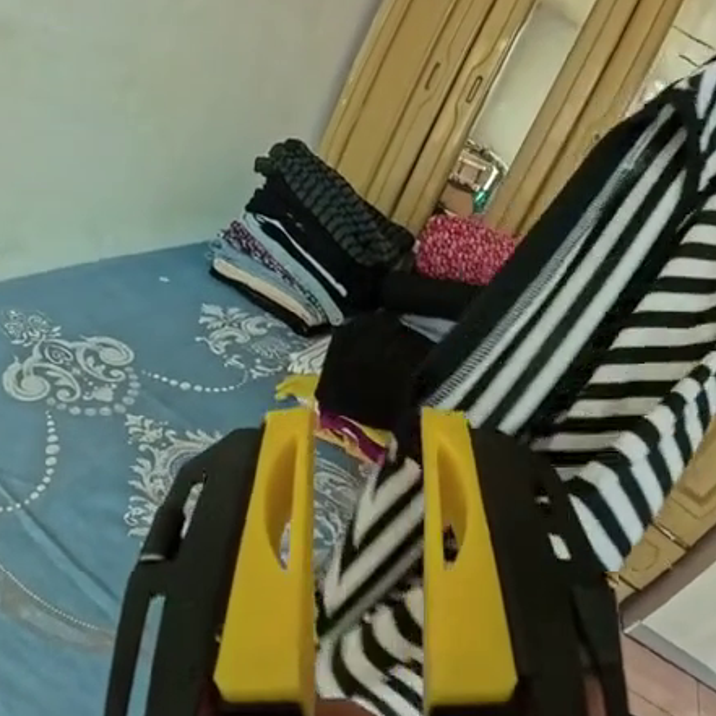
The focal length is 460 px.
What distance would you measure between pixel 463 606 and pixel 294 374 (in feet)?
2.22

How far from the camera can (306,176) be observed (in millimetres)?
908

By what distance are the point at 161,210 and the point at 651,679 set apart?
203.8 centimetres

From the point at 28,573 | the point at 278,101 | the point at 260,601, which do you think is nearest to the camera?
the point at 260,601

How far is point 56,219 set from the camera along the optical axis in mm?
782

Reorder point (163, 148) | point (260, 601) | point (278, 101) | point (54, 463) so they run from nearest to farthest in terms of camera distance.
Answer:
point (260, 601)
point (54, 463)
point (163, 148)
point (278, 101)

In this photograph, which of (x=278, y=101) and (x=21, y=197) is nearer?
(x=21, y=197)

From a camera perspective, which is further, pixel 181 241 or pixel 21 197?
pixel 181 241

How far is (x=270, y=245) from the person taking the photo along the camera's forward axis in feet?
3.23

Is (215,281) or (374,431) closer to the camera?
(374,431)

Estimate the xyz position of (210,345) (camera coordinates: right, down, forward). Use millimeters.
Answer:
(-272, -29, 818)

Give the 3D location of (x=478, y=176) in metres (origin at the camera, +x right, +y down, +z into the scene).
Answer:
(0.320, -0.501, 1.176)

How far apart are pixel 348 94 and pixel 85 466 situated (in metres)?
1.24

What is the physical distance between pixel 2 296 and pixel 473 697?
3.052 feet

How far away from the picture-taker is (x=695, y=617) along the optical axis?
1084 millimetres

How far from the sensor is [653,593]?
46.98 inches

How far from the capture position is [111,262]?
0.93 meters

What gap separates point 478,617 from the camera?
65mm

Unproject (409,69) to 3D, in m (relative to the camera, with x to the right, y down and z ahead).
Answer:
(0.139, -0.817, 1.154)

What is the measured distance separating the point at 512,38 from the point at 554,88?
6.92 inches

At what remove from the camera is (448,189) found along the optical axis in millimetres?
1212

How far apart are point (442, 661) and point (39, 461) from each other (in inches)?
22.22

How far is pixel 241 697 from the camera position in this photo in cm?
5.5
